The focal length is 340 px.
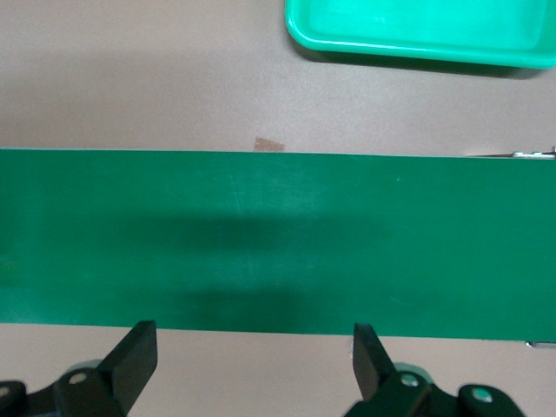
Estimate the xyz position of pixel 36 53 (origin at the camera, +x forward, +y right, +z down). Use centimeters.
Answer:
(31.9, -23.4, -15.0)

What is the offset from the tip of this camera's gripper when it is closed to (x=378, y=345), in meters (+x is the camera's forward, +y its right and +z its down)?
(-0.035, 0.048, -0.008)

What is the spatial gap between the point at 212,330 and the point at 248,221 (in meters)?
0.098

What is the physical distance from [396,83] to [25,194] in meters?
0.334

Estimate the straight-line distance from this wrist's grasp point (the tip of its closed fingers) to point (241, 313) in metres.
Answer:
0.117

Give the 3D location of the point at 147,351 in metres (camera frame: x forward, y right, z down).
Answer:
(0.140, -0.056, 0.060)

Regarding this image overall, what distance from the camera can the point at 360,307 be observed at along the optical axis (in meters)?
0.273

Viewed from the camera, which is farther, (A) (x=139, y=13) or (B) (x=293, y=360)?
(B) (x=293, y=360)

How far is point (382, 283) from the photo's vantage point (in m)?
0.270

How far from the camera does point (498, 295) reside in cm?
26.9

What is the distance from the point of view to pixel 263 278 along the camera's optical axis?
27.2cm

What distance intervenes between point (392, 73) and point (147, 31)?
233 mm

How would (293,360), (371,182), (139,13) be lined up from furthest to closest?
(293,360), (139,13), (371,182)

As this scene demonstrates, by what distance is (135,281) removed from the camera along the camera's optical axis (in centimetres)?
27.6

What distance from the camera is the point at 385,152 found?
0.323m

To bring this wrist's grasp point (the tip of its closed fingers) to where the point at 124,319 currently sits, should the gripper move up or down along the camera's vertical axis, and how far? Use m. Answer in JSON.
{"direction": "down", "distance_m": 0.032}

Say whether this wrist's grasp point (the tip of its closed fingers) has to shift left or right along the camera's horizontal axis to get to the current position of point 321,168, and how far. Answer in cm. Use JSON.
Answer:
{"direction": "right", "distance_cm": 4.3}

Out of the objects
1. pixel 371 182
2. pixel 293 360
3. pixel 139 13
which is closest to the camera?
pixel 371 182

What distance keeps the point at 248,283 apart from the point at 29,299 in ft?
0.610

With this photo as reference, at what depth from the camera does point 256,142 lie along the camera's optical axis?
0.326 meters

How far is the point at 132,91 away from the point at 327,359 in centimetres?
33.6

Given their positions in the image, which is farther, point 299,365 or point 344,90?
point 299,365

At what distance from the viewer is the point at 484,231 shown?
26.2 cm

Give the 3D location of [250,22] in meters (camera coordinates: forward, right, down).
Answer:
(0.309, -0.028, -0.174)

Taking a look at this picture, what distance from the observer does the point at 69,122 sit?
32.8cm

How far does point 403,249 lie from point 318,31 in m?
0.207
